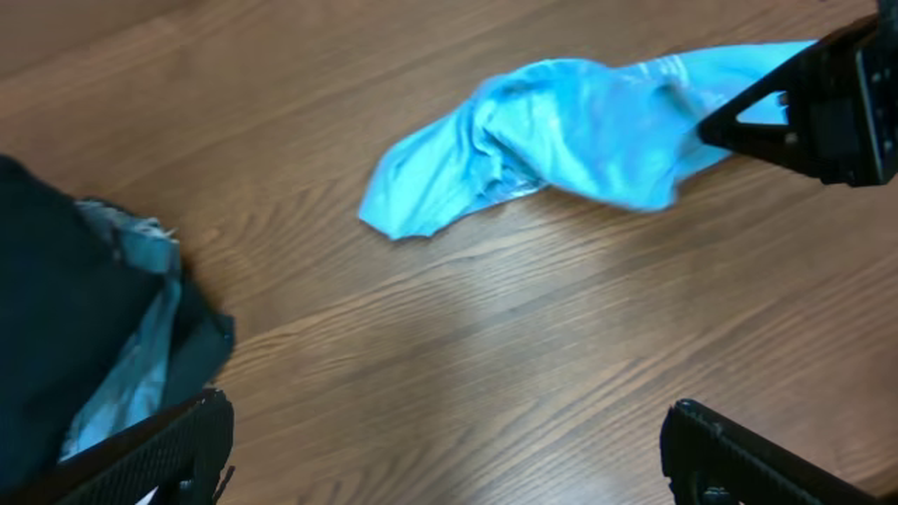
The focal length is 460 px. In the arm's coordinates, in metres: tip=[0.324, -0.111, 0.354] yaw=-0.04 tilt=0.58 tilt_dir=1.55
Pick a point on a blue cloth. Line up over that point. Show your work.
Blue cloth: at (575, 125)
Spot straight below the gripper: (451, 332)
Offset right in the picture ~ 0.111 m
Offset up in the picture ~ 0.192 m
Picture right, in the arm's axes = (cos(yaw), sin(yaw)) = (cos(-0.04), sin(-0.04)) = (0.999, -0.040)
Picture up, in the arm's axes = (-sin(yaw), cos(yaw)) = (0.040, 0.999)
Move = offset right * picture right + offset up * picture up = 0.111 * (0.999, -0.040) + 0.192 * (0.040, 0.999) = (0.119, 0.187) m
New position = tip + move = (0.324, -0.111) + (0.119, 0.187) = (0.443, 0.076) m
Length of the move = sqrt(0.119**2 + 0.187**2) = 0.222 m
Already lined up (within 0.02 m)? 0.222 >= 0.02, so no
